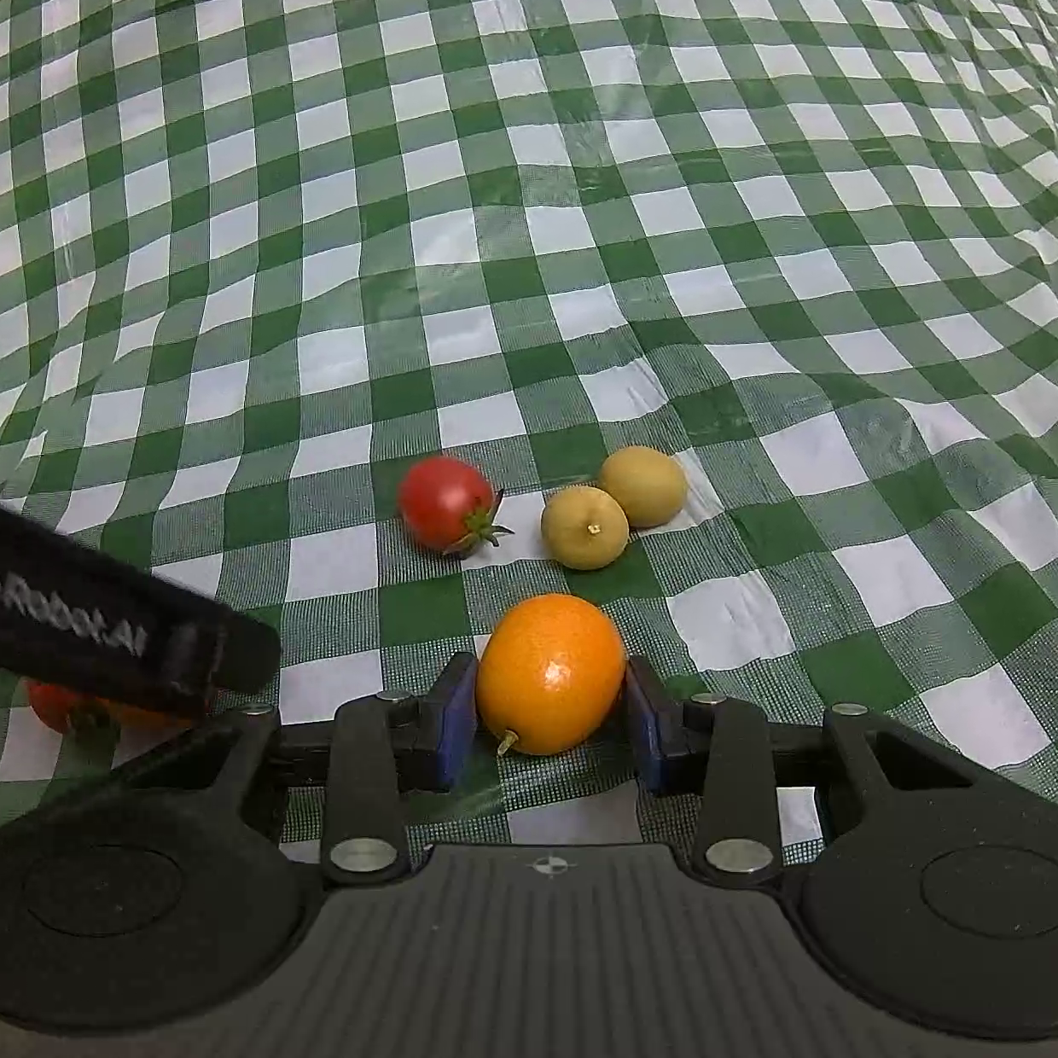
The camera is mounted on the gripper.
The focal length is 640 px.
Which is closest to the camera between the green-and-white checked cloth at [880, 235] and the orange at [552, 663]?
Answer: the orange
To pick up the small yellow fruit at [585, 528], how wide is it across? Round it. Write numbers in words.
Answer: three centimetres
Guess how far the small yellow fruit at [585, 528] is from the lens. Round it. Write numbers in words.
Answer: twenty centimetres
How far is the green-and-white checked cloth at [880, 235] away from the orange at [552, 663]? Round it. Write numbers in words.
Answer: thirty-one centimetres
